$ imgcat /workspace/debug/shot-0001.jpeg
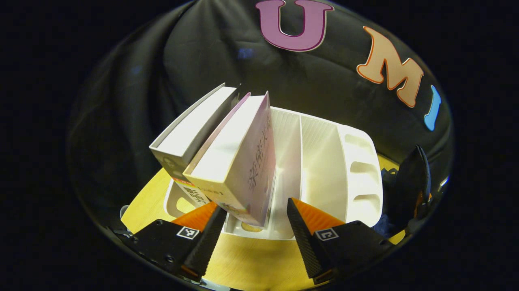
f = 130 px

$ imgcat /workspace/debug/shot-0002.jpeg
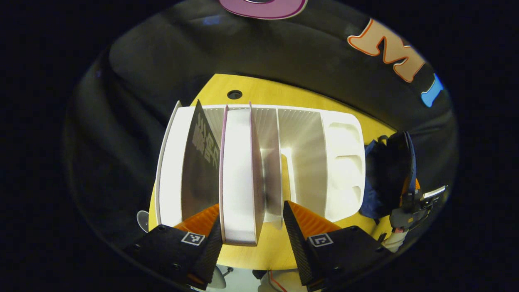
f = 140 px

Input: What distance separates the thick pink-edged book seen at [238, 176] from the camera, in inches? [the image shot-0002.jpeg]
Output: 4.5 inches.
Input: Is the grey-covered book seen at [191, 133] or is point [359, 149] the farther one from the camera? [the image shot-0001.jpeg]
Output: Point [359, 149].
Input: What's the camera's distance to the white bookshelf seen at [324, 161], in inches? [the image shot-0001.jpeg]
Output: 10.0 inches.
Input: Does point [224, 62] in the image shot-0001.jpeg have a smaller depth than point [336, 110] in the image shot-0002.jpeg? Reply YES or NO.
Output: YES.
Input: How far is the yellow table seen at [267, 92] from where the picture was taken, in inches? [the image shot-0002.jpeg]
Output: 18.1 inches.
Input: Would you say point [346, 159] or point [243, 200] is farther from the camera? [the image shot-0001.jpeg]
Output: Point [346, 159].
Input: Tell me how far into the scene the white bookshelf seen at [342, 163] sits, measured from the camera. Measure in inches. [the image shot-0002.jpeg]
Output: 8.2 inches.
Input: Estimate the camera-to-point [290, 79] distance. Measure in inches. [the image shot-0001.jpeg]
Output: 15.9 inches.
